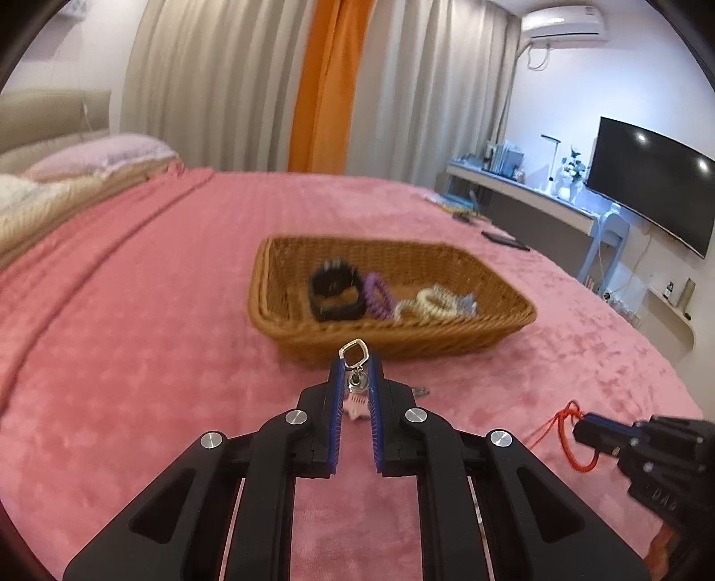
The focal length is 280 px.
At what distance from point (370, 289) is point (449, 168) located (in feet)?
6.976

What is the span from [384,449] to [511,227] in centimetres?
232.5

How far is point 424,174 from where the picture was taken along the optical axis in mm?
2026

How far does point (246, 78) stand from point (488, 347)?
2028 mm

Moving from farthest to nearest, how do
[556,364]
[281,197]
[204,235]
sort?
[281,197] → [204,235] → [556,364]

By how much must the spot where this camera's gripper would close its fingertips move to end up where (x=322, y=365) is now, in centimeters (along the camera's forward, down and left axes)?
(10.2, 2.6, 3.0)

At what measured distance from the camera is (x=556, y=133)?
1.391 metres

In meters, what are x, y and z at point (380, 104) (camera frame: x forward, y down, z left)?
(1.664, -1.400, -0.171)

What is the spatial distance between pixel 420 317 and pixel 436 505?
0.249 metres

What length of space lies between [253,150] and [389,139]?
0.997 meters

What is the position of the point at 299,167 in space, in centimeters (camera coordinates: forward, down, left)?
(177.7, -91.1, 40.9)

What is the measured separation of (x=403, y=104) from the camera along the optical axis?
169.4 cm

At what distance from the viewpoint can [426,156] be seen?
6.373 feet

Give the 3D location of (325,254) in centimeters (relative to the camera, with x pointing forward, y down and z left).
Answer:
(33.9, -5.1, 3.9)

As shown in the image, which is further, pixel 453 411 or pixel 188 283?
pixel 188 283

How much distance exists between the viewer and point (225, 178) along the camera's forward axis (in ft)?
3.265

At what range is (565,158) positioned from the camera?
136.0 cm

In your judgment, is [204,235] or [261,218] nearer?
[204,235]

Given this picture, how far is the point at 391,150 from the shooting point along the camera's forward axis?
1880mm

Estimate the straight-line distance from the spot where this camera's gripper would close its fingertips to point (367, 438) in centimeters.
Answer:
8.4

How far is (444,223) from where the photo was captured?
758 mm

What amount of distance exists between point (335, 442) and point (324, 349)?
0.445 feet

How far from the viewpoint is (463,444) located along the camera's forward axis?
69 mm

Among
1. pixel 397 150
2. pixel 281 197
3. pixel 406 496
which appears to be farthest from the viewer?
pixel 397 150

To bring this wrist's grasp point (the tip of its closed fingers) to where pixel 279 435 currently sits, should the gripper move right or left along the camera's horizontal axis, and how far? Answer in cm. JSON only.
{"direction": "left", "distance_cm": 2.2}

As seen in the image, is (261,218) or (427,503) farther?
(261,218)

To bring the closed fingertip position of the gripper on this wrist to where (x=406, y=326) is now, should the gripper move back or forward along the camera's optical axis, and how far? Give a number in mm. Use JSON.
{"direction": "forward", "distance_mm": 71}
